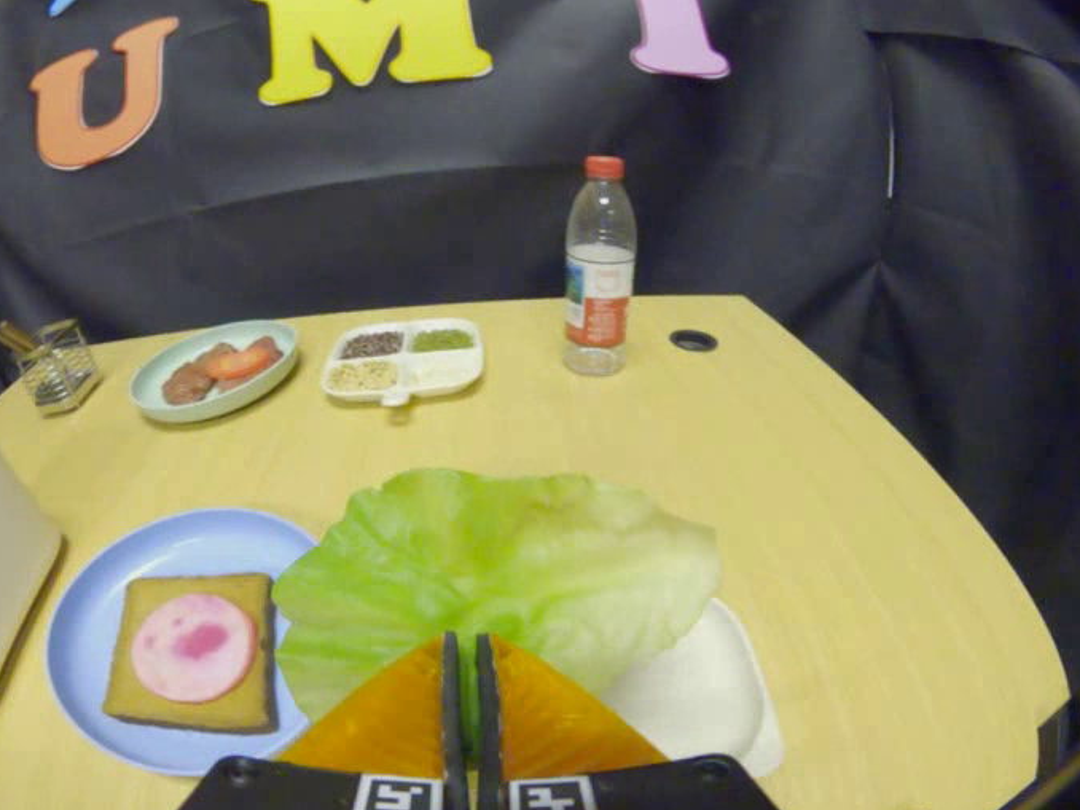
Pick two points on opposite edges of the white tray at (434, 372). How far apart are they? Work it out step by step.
Actual span ≈ 16.6 cm
Edge pixels: (324, 367), (483, 357)
Span in pixels = sqrt((483 - 324)^2 + (367 - 357)^2) = 159 px
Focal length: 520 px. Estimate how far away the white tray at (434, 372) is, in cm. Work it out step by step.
Depth = focal length * actual span / span in pixels = 520 * 16.6 / 159 = 54.3 cm
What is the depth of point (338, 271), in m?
0.757
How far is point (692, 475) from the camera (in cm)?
36.9
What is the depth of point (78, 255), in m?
0.651
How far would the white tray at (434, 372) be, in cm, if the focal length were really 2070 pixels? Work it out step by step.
Depth = focal length * actual span / span in pixels = 2070 * 16.6 / 159 = 216.1 cm
